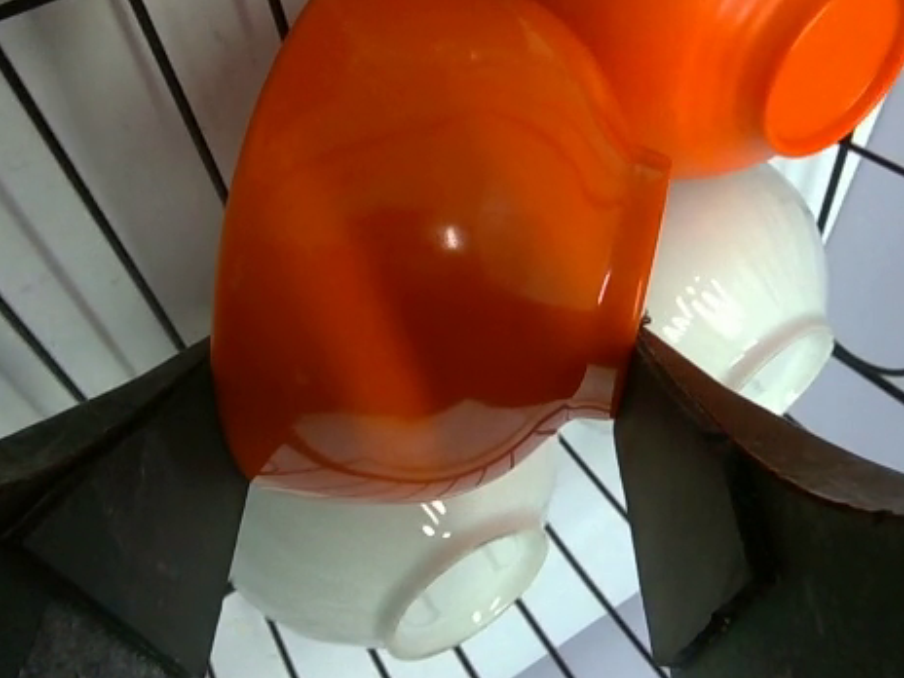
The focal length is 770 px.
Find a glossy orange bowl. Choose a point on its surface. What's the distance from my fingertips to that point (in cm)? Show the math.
Where the fingertips would meet: pixel (435, 332), depth: about 14.9 cm
Glossy orange bowl: pixel (445, 207), depth: about 10.8 cm
Ahead = object depth - fingertip depth = 10.8 - 14.9 = -4.1 cm
Right of the fingertips: about 0.3 cm
Down from the fingertips: about -2.3 cm
Total distance = sqrt(ahead^2 + right^2 + down^2) = sqrt((-4.1)^2 + 0.3^2 + (-2.3)^2) = 4.7 cm
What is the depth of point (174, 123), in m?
0.18
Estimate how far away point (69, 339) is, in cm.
20.3
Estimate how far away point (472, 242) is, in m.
0.11
